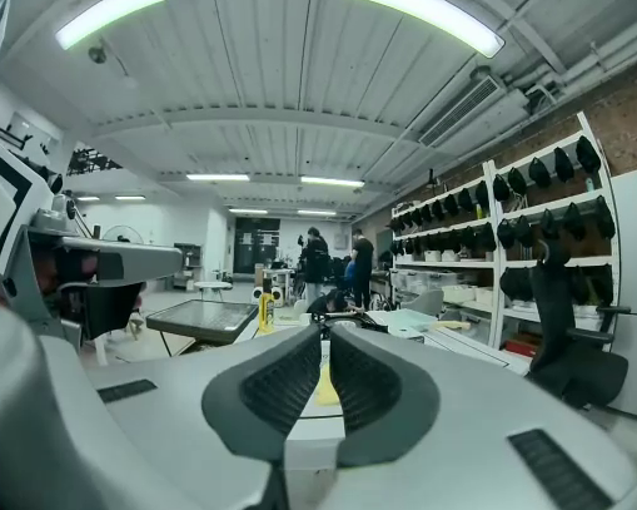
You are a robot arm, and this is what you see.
> the depth at the surface at (178,95)? Report lengths in m. Answer in JSON.
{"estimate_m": 1.55}
> depth of the point at pixel (326,387)
Report lengths in m. Answer in JSON.
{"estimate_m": 0.38}
> The surface at (297,291) is how far from the camera? Report lengths in m. Answer in JSON.
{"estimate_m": 4.25}
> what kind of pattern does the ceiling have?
it has long parallel ridges running along it, like corrugated panels.
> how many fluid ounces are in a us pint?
there are 16 us fluid ounces in a us pint.
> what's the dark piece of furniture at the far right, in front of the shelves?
it's a black office chair with armrests.
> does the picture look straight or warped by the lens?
it's clearly warped, with a wide fisheye look that bends straight lines into curves.
> What's the camera's distance to the surface at (183,187)? Report lengths in m. Answer in JSON.
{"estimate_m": 4.24}
